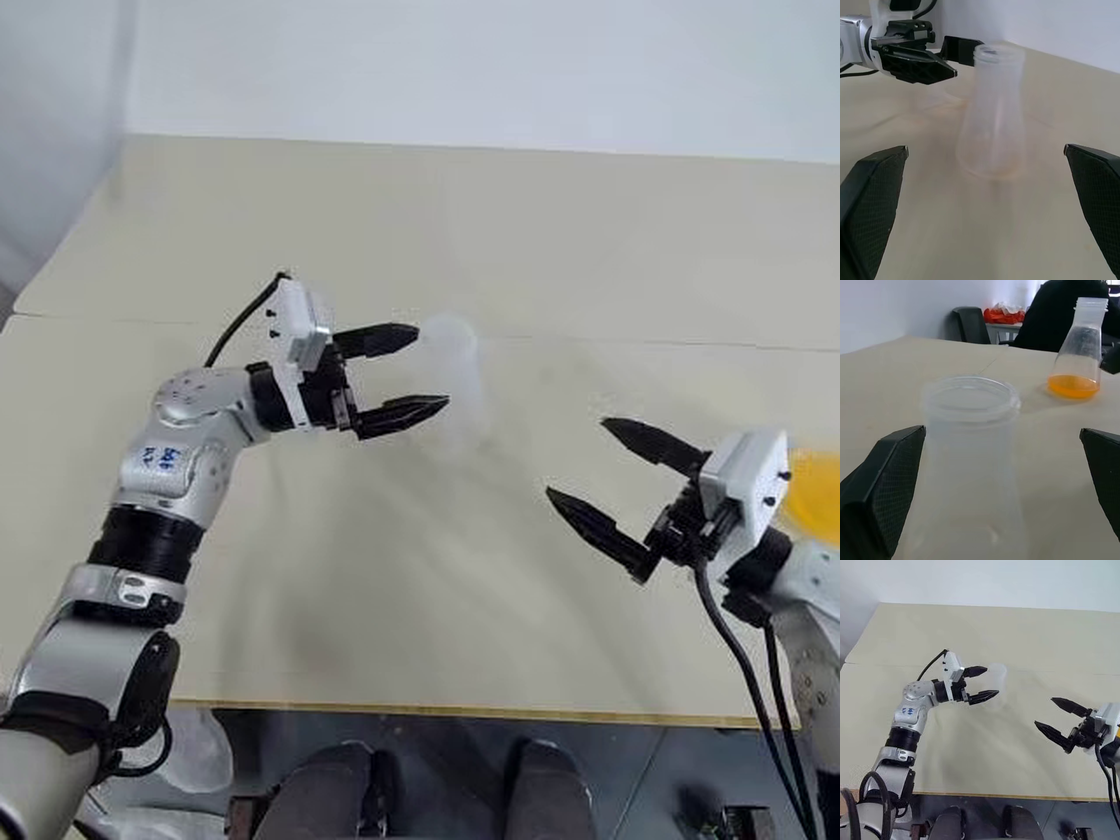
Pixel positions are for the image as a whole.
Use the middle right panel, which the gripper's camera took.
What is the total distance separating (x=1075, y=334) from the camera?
366 mm

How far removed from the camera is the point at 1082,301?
34.3 centimetres

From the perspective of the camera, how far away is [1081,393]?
15.90 inches

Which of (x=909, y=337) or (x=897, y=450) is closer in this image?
(x=897, y=450)

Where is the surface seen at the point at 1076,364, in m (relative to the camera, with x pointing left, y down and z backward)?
(-0.161, -0.093, -0.381)

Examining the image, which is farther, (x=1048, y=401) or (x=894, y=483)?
(x=1048, y=401)

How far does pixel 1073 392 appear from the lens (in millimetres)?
405

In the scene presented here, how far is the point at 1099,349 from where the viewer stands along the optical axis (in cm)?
37.2

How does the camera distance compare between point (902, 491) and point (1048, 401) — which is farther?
point (1048, 401)

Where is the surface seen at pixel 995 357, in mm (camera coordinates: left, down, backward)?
(-49, -188, -694)

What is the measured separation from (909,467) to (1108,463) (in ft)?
0.22

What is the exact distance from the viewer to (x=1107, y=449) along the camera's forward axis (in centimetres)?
7.9

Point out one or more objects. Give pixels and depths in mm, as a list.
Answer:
- flask (1079, 346): 368 mm

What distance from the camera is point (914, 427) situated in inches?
3.89

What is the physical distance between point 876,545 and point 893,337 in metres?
0.83

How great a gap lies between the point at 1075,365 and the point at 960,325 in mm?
798

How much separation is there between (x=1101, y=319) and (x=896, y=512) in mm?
391

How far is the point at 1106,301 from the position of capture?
0.34m
